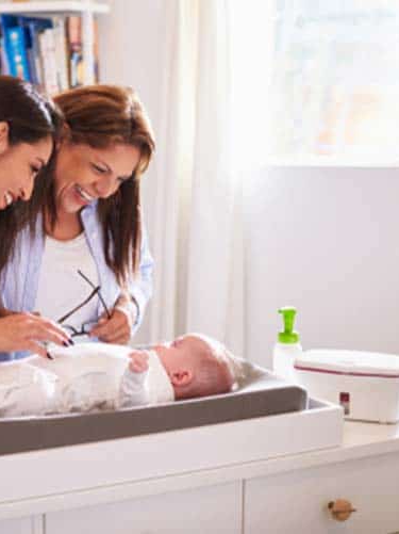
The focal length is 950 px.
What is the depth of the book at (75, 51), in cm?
313.1
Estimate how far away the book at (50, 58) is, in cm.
313.1
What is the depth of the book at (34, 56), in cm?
316.2
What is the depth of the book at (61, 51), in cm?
312.9
